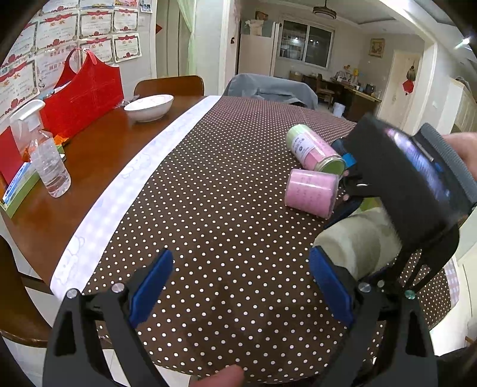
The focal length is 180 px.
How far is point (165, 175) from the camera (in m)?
0.297
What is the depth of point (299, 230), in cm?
23.6
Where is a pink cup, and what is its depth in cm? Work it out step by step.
Pixel: (310, 192)
Edges: (307, 212), (315, 171)
Size in pixels = sqrt((315 - 307)^2 + (212 - 171)^2) = 42 px
Physical size: about 5.7 cm
Distance from the camera = focal length * physical size / size in pixels = 180 * 5.7 / 42 = 24.4 cm
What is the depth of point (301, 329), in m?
0.144
